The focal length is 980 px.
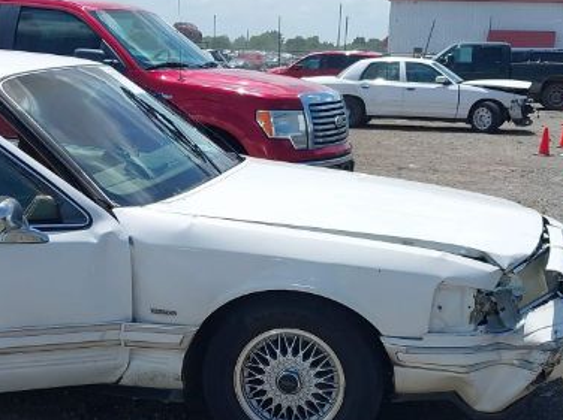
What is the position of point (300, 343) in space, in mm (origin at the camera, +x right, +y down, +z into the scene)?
(79, 564, 4105)

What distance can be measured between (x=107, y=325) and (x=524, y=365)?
176 centimetres

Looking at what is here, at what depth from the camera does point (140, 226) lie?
4166 millimetres

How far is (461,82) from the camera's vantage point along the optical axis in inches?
866

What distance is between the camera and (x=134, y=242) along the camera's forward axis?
163 inches

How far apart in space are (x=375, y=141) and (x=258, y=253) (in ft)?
49.4

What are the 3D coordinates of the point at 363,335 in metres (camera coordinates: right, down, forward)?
(0.34, 0.52, 4.05)

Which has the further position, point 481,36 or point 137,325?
point 481,36

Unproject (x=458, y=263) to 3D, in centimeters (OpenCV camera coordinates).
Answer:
(72, 22, 398)

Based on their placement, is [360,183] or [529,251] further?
[360,183]

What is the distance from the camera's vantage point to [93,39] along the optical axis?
8.80m

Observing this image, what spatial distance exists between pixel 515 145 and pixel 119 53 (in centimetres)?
1180

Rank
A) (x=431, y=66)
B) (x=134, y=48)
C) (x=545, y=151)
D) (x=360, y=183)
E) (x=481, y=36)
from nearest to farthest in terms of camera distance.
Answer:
1. (x=360, y=183)
2. (x=134, y=48)
3. (x=545, y=151)
4. (x=431, y=66)
5. (x=481, y=36)

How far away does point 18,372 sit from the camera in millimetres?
4146

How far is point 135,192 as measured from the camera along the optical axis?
14.4ft

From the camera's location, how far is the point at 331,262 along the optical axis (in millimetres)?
3993

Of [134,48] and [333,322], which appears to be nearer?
[333,322]

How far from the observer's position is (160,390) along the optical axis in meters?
4.26

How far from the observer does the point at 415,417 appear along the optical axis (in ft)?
15.6

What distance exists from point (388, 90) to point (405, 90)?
0.36 meters

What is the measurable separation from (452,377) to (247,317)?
88 centimetres

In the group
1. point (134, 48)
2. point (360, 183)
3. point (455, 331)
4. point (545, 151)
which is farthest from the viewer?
point (545, 151)

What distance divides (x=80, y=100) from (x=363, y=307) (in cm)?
187
